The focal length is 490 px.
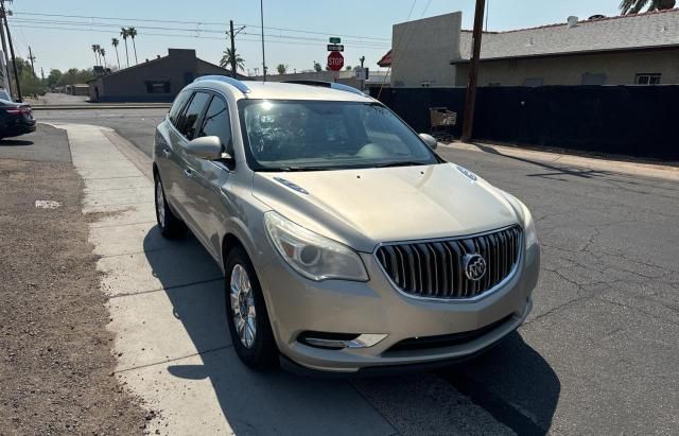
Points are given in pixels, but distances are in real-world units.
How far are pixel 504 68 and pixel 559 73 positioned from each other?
2940 millimetres

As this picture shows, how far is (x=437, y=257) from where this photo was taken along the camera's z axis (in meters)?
2.56

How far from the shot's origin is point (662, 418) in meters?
2.73

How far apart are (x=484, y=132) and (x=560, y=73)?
4968 mm

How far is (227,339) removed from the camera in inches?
139

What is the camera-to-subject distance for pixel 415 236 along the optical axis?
2.57 metres

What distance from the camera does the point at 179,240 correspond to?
19.0 ft

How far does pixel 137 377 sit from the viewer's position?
10.0ft

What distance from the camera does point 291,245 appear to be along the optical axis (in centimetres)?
260

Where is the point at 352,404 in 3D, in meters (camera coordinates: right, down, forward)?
(0.08, 1.08, 2.83)

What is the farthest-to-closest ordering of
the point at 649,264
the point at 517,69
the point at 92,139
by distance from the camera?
the point at 517,69 > the point at 92,139 > the point at 649,264

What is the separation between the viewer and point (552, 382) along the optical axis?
3.06m

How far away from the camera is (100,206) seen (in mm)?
7340

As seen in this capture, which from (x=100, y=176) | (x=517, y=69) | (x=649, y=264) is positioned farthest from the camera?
(x=517, y=69)

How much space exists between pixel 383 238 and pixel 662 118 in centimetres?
1338

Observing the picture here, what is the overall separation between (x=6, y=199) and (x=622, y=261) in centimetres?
833

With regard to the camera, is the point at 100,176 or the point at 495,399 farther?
the point at 100,176

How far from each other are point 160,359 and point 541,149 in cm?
1509

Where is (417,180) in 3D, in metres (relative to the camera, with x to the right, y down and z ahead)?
(0.53, -0.25, 3.32)

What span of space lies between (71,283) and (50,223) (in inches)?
89.6

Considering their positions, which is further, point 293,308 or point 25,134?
point 25,134

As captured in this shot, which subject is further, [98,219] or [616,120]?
[616,120]

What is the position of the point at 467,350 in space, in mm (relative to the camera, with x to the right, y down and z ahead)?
(701, 727, 2686)
